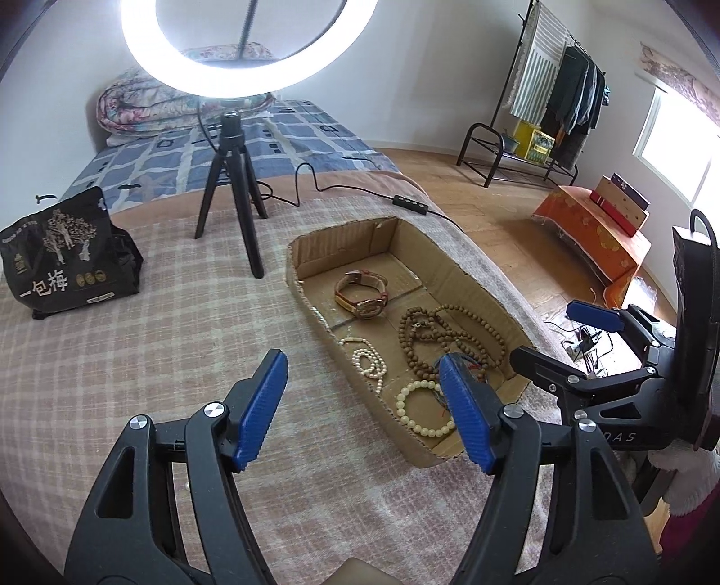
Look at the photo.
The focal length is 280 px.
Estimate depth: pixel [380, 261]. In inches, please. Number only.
15.0
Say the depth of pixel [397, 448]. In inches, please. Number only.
8.6
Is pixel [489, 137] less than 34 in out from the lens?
nope
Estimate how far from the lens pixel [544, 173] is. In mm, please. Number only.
2400
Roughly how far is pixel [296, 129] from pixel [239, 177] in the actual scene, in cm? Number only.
70.0
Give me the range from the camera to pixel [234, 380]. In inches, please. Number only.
9.3
